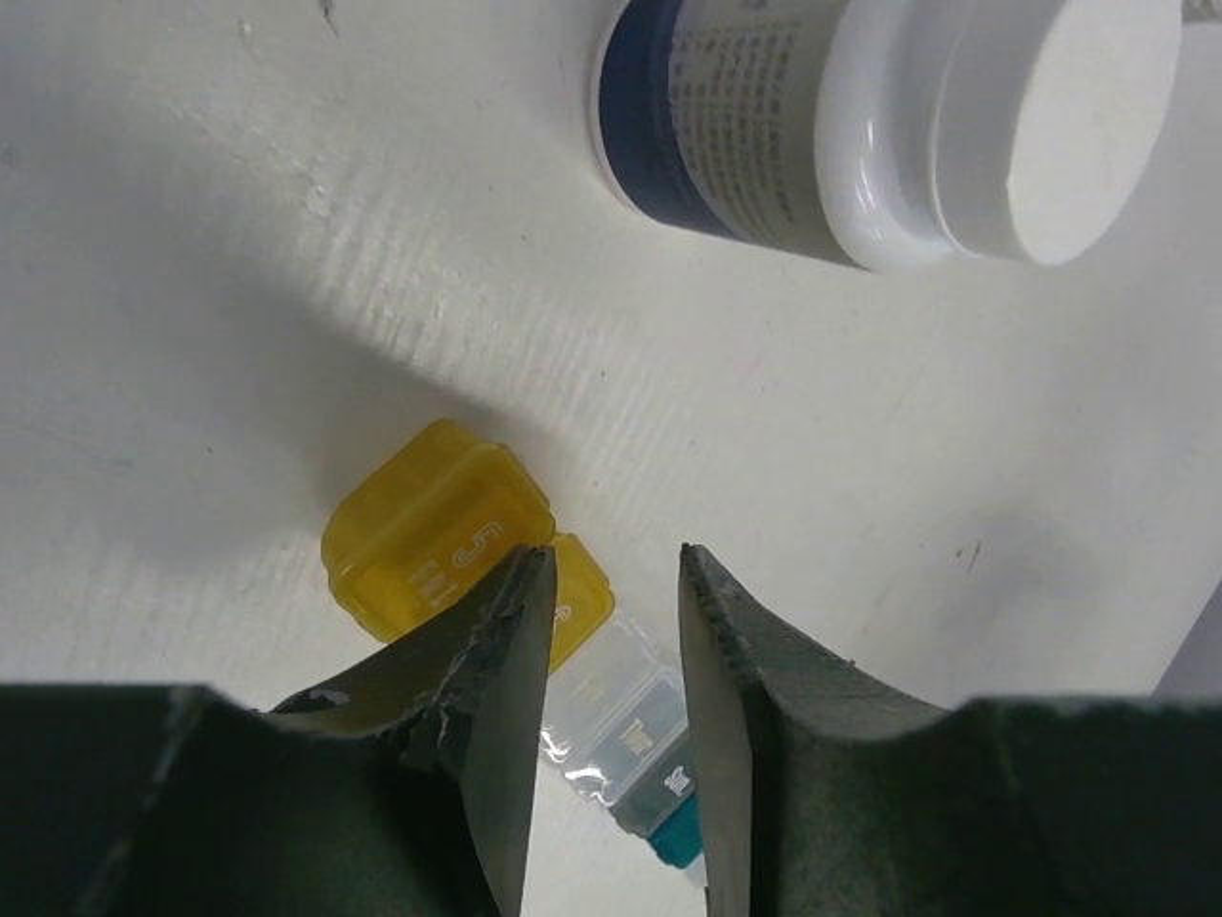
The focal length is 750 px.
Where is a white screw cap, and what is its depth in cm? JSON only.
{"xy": [1054, 100], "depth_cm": 8.9}
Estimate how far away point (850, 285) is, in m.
0.21
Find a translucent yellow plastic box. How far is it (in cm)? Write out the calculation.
Location: (443, 511)
Endpoints: (385, 639), (546, 501)
Span in pixels = sqrt((546 - 385)^2 + (639 - 501)^2) = 212 px
True span: about 3.9 cm
Distance from the camera = focal length * true span / span in pixels = 750 * 3.9 / 212 = 13.8 cm
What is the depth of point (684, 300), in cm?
18.0
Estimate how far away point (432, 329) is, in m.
0.15
